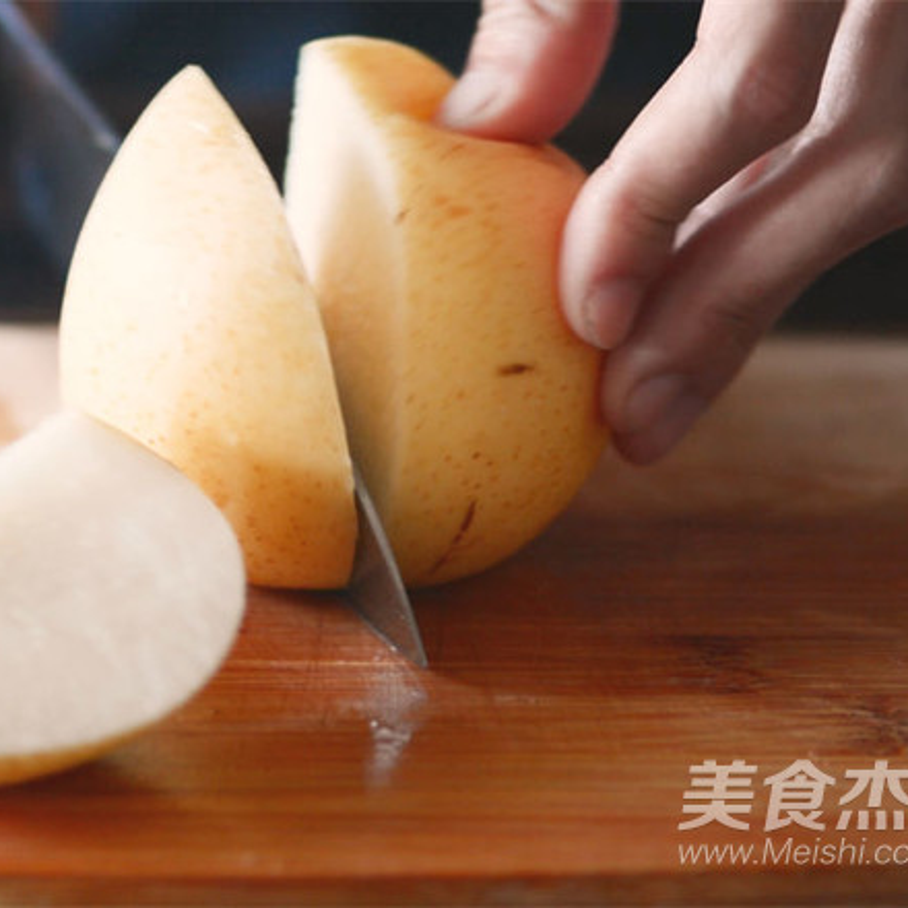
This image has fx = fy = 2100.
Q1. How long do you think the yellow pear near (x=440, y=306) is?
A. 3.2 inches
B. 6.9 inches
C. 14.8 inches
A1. A

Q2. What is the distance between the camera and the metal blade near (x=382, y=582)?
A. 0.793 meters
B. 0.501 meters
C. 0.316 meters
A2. C

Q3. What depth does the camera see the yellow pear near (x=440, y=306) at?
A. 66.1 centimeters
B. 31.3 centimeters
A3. B

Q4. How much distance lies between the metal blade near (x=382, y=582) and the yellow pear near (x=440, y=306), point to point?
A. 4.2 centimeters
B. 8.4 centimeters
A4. A

